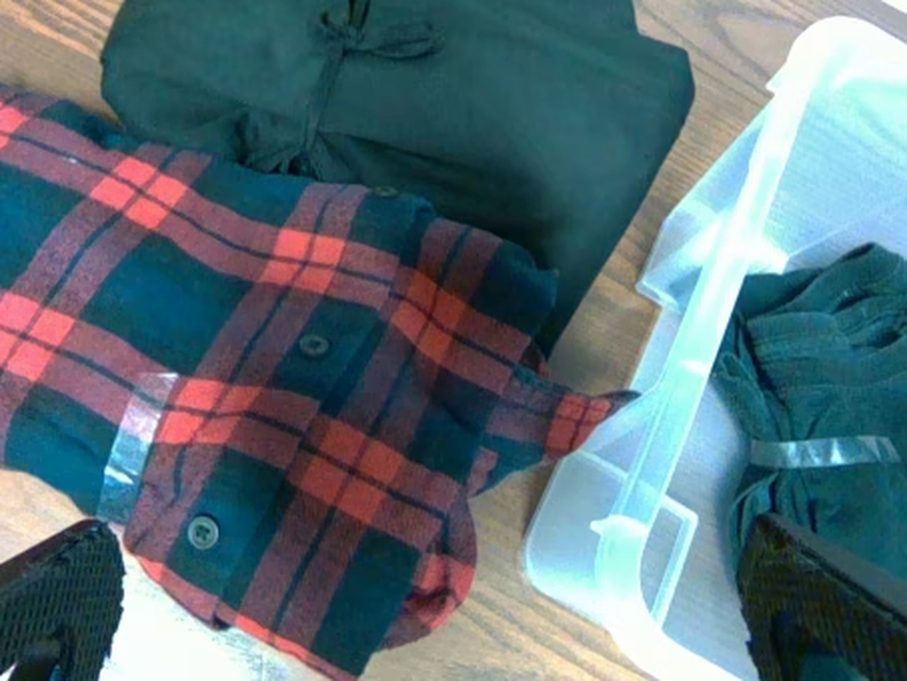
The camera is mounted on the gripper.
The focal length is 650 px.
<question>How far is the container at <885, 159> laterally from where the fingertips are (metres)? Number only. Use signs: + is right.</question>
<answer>0.227</answer>
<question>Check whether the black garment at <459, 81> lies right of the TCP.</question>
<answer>Yes</answer>
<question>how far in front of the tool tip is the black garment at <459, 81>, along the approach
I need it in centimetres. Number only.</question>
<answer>27.5</answer>
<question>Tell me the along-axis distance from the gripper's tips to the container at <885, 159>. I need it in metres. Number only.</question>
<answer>0.244</answer>
